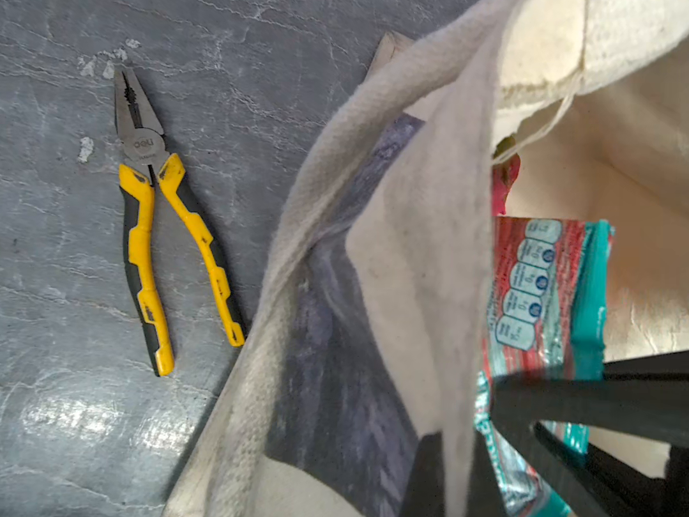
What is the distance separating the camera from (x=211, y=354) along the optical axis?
32.8cm

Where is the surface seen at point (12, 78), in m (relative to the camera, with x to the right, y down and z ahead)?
(-0.186, -0.099, 0.291)

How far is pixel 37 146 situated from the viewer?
29.6 centimetres

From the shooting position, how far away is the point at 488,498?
7.0 cm

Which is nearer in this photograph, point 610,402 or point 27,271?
point 610,402

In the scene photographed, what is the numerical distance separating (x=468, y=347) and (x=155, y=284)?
266 mm

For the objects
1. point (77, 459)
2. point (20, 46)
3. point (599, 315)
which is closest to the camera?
point (599, 315)

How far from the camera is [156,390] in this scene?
0.323m

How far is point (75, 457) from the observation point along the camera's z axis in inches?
12.46

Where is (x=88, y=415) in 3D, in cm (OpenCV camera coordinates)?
(-15.0, 8.7, 31.6)

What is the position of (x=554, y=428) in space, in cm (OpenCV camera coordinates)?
(6.8, 5.1, 13.2)

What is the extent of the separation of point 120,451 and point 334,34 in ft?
0.988

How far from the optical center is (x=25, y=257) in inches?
11.84

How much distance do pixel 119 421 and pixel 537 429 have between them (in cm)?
27.5

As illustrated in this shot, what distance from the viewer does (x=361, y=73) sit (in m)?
0.336

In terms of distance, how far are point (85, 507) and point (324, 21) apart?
1.109ft

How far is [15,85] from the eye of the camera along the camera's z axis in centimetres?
29.1

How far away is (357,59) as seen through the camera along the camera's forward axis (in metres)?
0.334

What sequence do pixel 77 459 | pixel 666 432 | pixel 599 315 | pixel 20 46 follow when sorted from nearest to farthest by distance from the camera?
1. pixel 666 432
2. pixel 599 315
3. pixel 20 46
4. pixel 77 459

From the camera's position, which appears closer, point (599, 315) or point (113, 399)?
point (599, 315)

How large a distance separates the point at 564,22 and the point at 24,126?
0.313 meters

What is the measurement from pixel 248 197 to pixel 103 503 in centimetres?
19.7

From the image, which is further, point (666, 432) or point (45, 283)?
point (45, 283)
